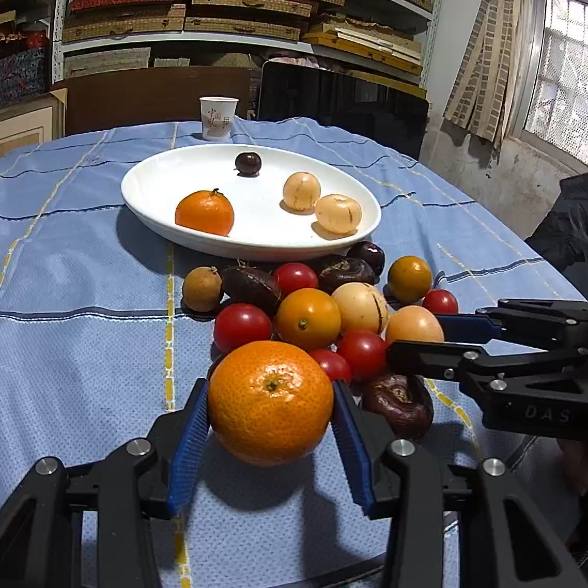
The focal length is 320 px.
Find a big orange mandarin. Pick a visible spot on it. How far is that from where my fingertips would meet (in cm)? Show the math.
Where the fingertips would meet: pixel (268, 392), depth: about 13.1 cm
Big orange mandarin: pixel (269, 393), depth: about 9.9 cm
Forward = object depth - fingertip depth = 9.9 - 13.1 = -3.2 cm
Right of the fingertips: about 0.0 cm
Down from the fingertips: about -0.8 cm
Distance = sqrt(forward^2 + right^2 + down^2) = sqrt((-3.2)^2 + 0.0^2 + (-0.8)^2) = 3.3 cm
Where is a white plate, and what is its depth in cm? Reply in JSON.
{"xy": [266, 230], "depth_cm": 28.0}
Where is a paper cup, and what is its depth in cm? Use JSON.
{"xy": [217, 109], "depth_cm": 48.9}
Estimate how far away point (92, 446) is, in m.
0.12
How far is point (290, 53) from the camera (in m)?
1.17
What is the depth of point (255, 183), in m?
0.36
